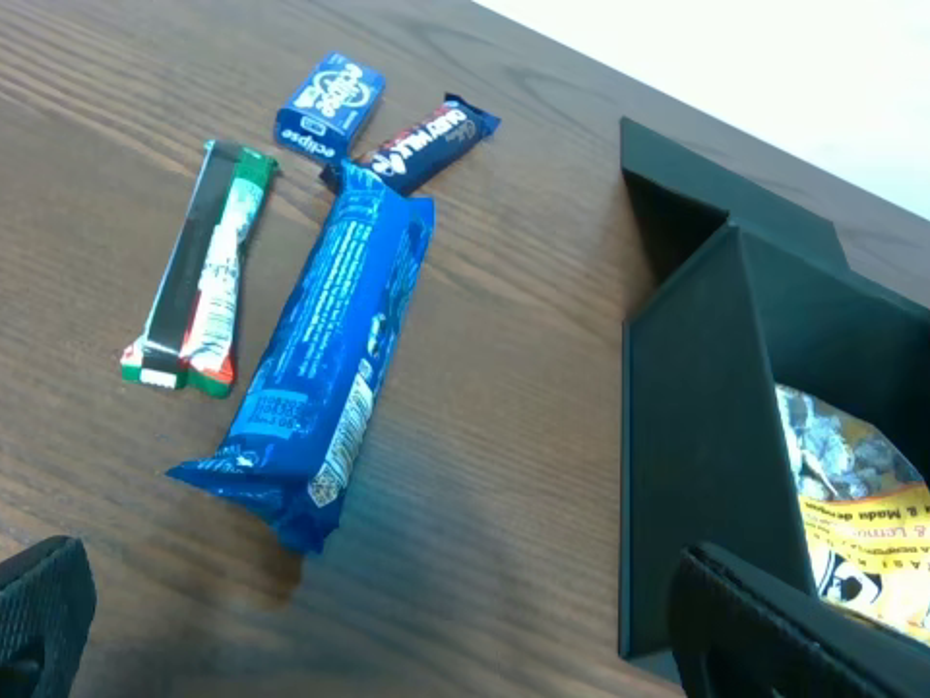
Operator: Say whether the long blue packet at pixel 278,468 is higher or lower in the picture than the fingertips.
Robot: Higher.
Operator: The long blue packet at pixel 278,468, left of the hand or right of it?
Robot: left
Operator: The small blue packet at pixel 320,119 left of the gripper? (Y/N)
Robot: Y.
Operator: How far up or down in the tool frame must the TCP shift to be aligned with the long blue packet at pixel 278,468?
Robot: Down 41 millimeters.
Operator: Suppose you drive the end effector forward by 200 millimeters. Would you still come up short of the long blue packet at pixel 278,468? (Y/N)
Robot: N.
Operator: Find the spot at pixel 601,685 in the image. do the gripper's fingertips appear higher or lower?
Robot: Higher.
